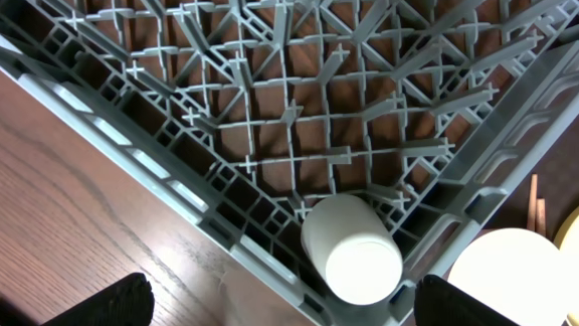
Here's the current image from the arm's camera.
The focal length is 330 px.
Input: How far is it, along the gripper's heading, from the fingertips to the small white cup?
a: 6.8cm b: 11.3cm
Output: b: 11.3cm
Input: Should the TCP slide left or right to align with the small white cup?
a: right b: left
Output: a: right
